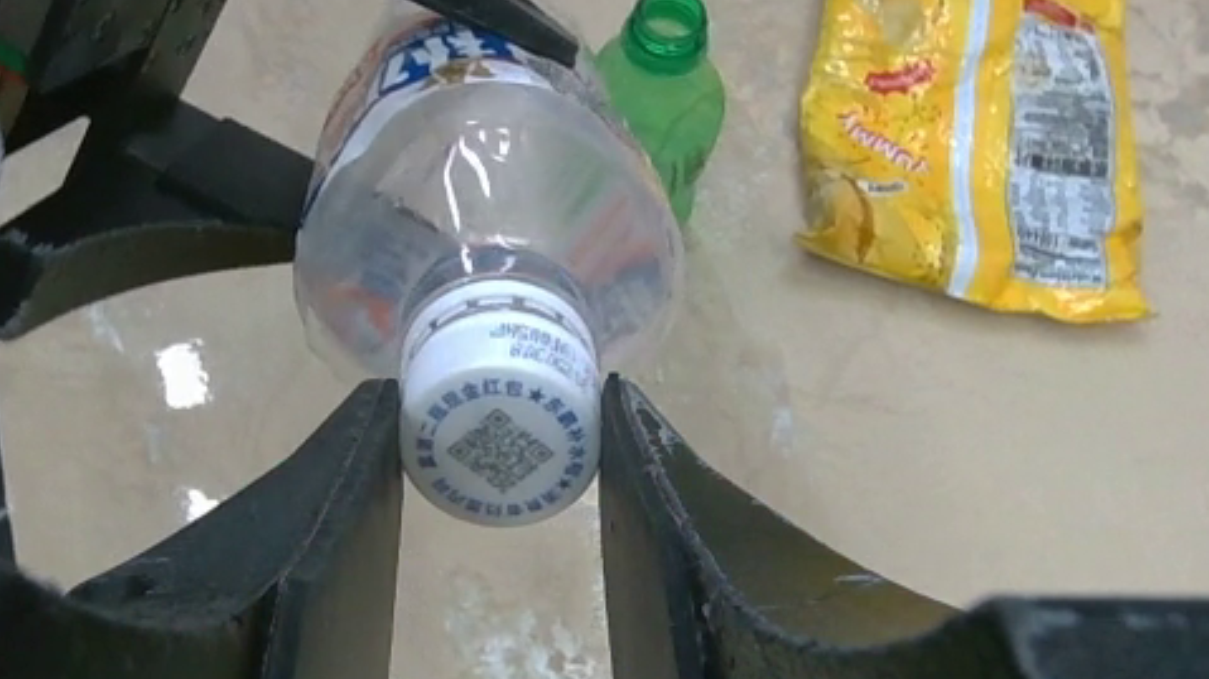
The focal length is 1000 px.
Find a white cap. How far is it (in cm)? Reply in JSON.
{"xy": [498, 362], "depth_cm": 13.9}
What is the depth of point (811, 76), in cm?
50.9
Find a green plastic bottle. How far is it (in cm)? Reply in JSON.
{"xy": [667, 92], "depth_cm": 37.3}
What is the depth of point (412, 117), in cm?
17.2
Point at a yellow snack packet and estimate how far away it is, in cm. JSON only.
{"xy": [970, 135], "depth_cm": 49.5}
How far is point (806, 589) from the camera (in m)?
0.073
